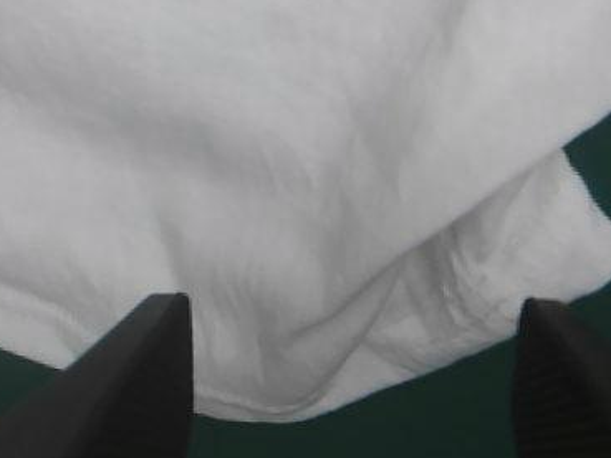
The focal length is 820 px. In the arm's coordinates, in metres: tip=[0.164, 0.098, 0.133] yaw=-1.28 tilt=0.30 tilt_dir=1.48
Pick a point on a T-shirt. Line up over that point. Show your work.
T-shirt: pixel (247, 63)
Where the gripper would land: (414, 242)
Offset right in the image ~ -0.039 m
Offset up in the image ~ 0.033 m
Image right, in the arm's axes = (cos(yaw), sin(yaw)) = (cos(-1.28), sin(-1.28)) = (0.287, -0.958)
Image up, in the arm's axes = (-sin(yaw), cos(yaw)) = (0.958, 0.287)
Move = offset right * image right + offset up * image up = -0.039 * (0.287, -0.958) + 0.033 * (0.958, 0.287) = (0.020, 0.047) m
Goal = tip + move = (0.164, 0.098) + (0.020, 0.047) = (0.184, 0.145) m
Length of the move = sqrt(0.020**2 + 0.047**2) = 0.051 m
Lined up already (within 0.02 m)? 0.051 >= 0.02, so no
